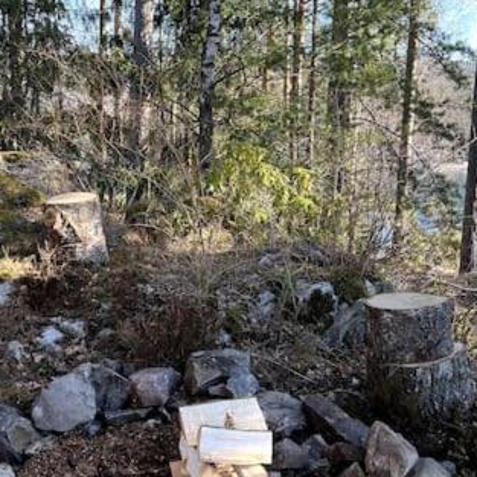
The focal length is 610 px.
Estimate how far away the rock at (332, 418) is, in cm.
256.8
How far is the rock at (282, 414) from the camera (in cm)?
268.0
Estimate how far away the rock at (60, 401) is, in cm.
270.1
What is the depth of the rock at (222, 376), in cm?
284.2
